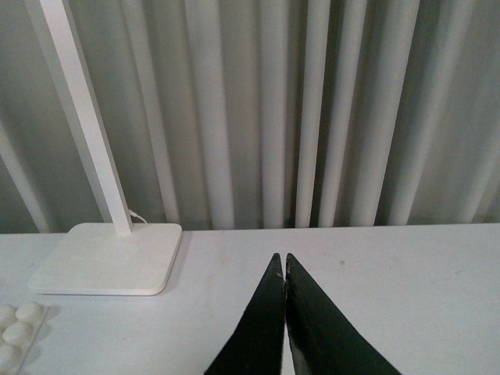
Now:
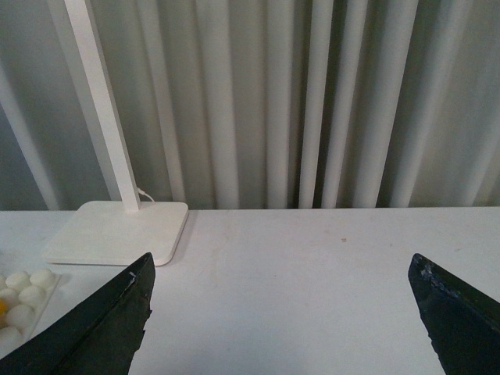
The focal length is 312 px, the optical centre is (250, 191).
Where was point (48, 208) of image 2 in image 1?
[37, 228]
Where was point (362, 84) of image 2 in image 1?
[360, 100]
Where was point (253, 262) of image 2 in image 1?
[249, 289]
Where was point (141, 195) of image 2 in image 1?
[132, 217]
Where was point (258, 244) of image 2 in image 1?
[255, 268]
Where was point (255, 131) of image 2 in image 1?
[249, 148]
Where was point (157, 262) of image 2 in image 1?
[150, 291]
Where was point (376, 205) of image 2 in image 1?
[374, 222]
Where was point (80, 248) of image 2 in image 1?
[69, 276]
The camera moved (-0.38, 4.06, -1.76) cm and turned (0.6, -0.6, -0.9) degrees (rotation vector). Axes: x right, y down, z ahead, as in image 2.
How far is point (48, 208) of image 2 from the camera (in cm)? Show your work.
In image 1: (37, 228)
Lens distortion: small
Without the rotation = (37, 228) rotated by (-0.6, 0.6, 0.9) degrees = (41, 228)
Disparity in y = 228 - 208 = 20 px
Pixels from centre = 228 - 191 = 37 px
Depth = (focal length × move down - pixels from centre × move ahead) / disparity = (312 × 4.06 - 37 × (-1.76)) / 20 = (1266.72 - (-65.12)) / 20 = 1331.84 / 20 = 66.6 cm
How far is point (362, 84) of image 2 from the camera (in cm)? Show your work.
In image 1: (360, 100)
Lens distortion: small
Without the rotation = (360, 100) rotated by (-0.6, 0.6, 0.9) degrees = (365, 105)
Disparity in y = 105 - 84 = 21 px
Pixels from centre = 105 - 191 = -86 px
Depth = (focal length × move down - pixels from centre × move ahead) / disparity = (312 × 4.06 - (-86) × (-1.76)) / 21 = (1266.72 - 151.36) / 21 = 1115.36 / 21 = 53.1 cm
